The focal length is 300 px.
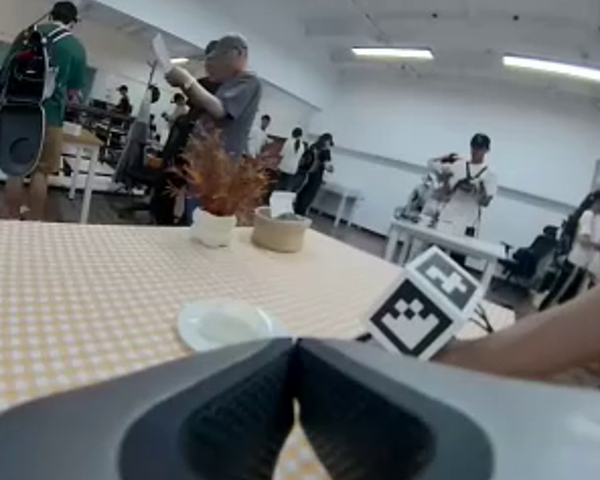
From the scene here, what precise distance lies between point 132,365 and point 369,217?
5.458m

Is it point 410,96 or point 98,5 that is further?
point 410,96

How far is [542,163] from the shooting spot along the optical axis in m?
3.864

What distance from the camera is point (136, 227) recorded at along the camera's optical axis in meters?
0.696

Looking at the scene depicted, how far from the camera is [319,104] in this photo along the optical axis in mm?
5510

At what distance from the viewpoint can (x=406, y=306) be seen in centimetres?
25.5

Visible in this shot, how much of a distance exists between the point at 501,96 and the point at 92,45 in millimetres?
6457

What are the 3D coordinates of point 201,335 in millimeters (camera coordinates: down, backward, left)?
(130, -396, 129)

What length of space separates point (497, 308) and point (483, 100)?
477.3cm

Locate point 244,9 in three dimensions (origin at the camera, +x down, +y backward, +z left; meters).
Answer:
(-3.234, -3.498, 0.776)

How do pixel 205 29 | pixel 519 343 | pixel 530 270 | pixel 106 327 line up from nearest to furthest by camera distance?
pixel 519 343 < pixel 106 327 < pixel 205 29 < pixel 530 270

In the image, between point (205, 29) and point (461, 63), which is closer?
point (205, 29)

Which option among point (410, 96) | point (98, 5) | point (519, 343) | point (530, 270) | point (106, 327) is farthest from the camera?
point (410, 96)

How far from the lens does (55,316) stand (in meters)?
0.315

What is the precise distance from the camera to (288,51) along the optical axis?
4.432 m

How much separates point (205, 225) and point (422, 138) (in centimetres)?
501.0

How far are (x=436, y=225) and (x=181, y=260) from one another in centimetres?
232.1

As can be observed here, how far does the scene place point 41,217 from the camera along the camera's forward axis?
1.828m

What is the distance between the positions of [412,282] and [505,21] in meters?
4.426

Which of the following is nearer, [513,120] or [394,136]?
[513,120]

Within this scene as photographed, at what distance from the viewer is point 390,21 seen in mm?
3629

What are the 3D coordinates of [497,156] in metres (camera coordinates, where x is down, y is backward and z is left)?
(-1.202, -4.224, -3.115)

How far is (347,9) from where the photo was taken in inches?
143.16
